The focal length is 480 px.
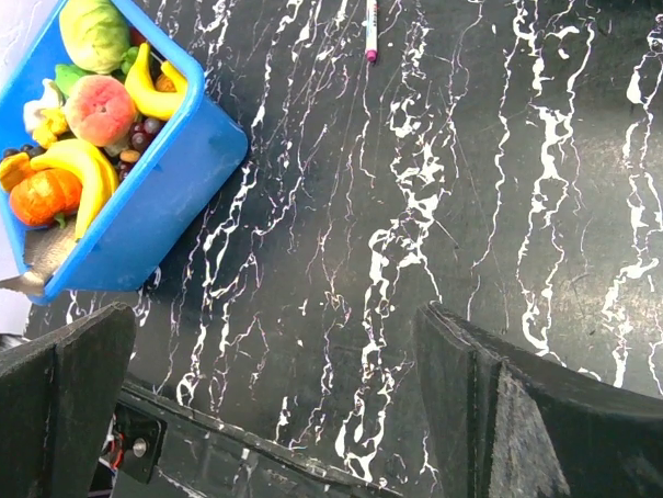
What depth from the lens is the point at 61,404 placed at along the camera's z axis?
9.3 centimetres

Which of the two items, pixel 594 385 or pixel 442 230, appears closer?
pixel 594 385

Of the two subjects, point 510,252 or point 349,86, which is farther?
point 349,86

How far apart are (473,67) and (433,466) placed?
344 mm

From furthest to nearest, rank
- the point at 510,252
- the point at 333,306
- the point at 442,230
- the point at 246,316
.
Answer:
1. the point at 246,316
2. the point at 333,306
3. the point at 442,230
4. the point at 510,252

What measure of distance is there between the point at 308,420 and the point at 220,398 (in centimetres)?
10.8

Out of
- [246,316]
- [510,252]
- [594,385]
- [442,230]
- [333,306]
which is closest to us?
[594,385]

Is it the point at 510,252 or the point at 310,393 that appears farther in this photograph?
the point at 310,393

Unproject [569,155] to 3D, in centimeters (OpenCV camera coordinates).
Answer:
(18.3, -7.2, 38.1)

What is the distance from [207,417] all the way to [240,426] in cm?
4.5

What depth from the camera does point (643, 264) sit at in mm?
338

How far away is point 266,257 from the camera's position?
1.646 ft

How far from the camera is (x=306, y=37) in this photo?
21.92 inches

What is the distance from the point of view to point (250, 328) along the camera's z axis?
488 millimetres

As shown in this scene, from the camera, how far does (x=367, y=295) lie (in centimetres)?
43.3

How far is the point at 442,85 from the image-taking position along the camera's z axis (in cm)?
45.3

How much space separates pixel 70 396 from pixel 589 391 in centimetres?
9.9

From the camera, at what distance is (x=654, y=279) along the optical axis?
13.12 inches

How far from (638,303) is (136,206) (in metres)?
0.438

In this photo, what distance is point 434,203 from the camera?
0.425m

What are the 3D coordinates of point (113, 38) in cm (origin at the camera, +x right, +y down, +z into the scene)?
(-28.1, -27.0, 59.4)

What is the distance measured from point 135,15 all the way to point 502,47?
39.0 centimetres

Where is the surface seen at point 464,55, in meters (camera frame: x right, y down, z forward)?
(0.121, -0.178, 0.450)
